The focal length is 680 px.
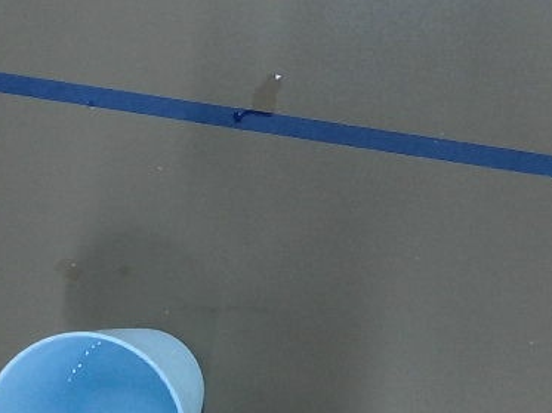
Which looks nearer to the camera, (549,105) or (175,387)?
(175,387)

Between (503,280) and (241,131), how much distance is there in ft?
0.47

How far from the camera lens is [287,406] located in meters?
0.33

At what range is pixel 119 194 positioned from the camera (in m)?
0.34

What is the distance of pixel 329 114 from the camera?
329 millimetres

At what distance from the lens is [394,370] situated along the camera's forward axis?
32.3 cm

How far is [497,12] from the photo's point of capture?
32.3cm

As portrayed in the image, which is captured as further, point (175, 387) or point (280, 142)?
point (280, 142)

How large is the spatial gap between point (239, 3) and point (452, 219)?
0.15 m

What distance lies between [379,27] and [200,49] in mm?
88

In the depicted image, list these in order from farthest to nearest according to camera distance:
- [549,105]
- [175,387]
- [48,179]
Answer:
[48,179], [549,105], [175,387]

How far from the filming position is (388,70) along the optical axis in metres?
0.33

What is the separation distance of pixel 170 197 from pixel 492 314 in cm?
16.3

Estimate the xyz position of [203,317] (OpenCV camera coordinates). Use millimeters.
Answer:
(-35, 54, 332)

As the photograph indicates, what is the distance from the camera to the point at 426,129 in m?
0.32

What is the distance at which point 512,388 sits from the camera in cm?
31.8

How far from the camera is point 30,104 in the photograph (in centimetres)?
34.3

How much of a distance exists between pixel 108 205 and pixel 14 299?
0.217ft

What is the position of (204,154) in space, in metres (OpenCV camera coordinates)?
(-0.035, -0.025, 0.334)

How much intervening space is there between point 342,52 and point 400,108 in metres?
0.04

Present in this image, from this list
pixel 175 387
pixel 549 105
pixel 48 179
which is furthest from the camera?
pixel 48 179

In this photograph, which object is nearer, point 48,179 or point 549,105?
point 549,105

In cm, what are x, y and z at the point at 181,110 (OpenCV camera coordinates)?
(-4.7, -4.7, 33.6)
